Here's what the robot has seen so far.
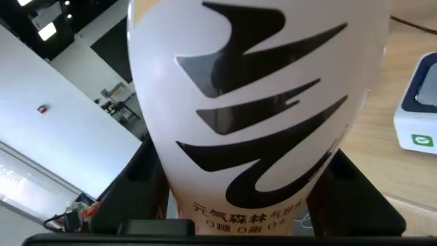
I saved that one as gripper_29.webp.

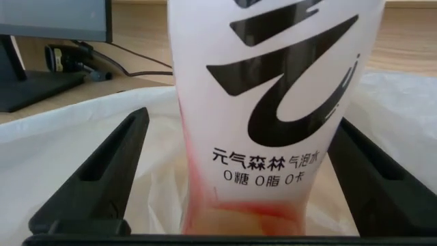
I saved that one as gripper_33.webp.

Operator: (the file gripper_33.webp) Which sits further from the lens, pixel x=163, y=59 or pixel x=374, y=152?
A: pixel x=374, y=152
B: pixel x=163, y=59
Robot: B
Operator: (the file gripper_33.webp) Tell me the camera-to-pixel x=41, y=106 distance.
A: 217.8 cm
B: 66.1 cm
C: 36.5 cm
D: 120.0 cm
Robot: C
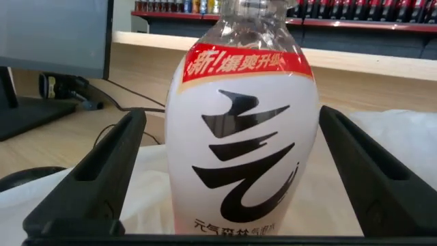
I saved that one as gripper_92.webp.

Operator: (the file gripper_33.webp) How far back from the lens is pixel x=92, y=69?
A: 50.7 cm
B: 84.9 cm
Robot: A
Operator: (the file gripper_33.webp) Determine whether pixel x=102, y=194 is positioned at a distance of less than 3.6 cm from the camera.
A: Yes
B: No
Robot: B
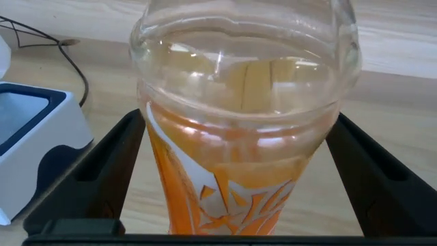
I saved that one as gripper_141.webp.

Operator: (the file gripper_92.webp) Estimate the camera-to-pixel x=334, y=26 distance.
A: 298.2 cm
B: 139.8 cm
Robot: B
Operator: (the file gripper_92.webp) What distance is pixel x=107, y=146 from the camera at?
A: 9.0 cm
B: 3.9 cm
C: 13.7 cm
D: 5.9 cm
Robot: A
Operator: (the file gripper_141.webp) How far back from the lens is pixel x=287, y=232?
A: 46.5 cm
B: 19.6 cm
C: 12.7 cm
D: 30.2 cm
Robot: B
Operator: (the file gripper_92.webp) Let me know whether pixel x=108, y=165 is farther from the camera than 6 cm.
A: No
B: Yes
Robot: B
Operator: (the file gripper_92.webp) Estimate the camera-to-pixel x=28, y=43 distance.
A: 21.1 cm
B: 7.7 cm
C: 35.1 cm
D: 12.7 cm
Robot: C
